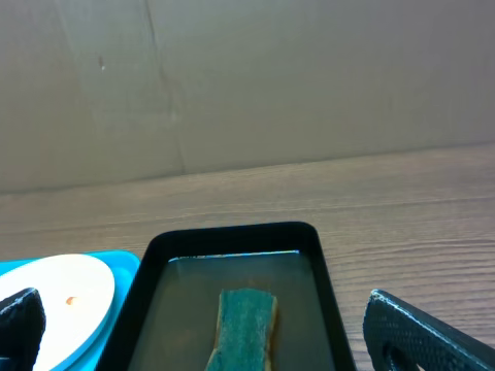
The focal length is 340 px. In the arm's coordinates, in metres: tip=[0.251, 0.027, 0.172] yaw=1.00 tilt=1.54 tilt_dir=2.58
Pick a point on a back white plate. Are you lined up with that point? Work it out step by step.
Back white plate: pixel (52, 294)
Going straight down, the gripper lands: below the image
Offset right in the image ≈ -0.214 m
Offset up in the image ≈ 0.222 m
Image right, in the arm's axes = (cos(yaw), sin(yaw)) = (cos(1.00), sin(1.00)) = (0.540, 0.841)
Image up, in the arm's axes = (-sin(yaw), cos(yaw)) = (-0.841, 0.540)
Move = offset right × image right + offset up × image up = -0.214 × (0.540, 0.841) + 0.222 × (-0.841, 0.540) = (-0.302, -0.060) m
Target = tip + move = (0.251, 0.027) + (-0.302, -0.060) = (-0.051, -0.033) m
Distance to move = √((-0.302)² + (-0.060)²) = 0.308 m
Lined up (within 0.02 m)? 0.308 ≥ 0.02, so no
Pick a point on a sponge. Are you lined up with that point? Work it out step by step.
Sponge: pixel (245, 325)
Going straight down, the gripper lands: below the image
Offset right in the image ≈ 0.009 m
Offset up in the image ≈ 0.126 m
Image right, in the arm's axes = (cos(yaw), sin(yaw)) = (cos(1.00), sin(1.00)) = (0.540, 0.841)
Image up, in the arm's axes = (-sin(yaw), cos(yaw)) = (-0.841, 0.540)
Move = offset right × image right + offset up × image up = 0.009 × (0.540, 0.841) + 0.126 × (-0.841, 0.540) = (-0.101, 0.076) m
Target = tip + move = (0.251, 0.027) + (-0.101, 0.076) = (0.150, 0.103) m
Distance to move = √((-0.101)² + 0.076²) = 0.126 m
Lined up (within 0.02 m)? 0.126 ≥ 0.02, so no
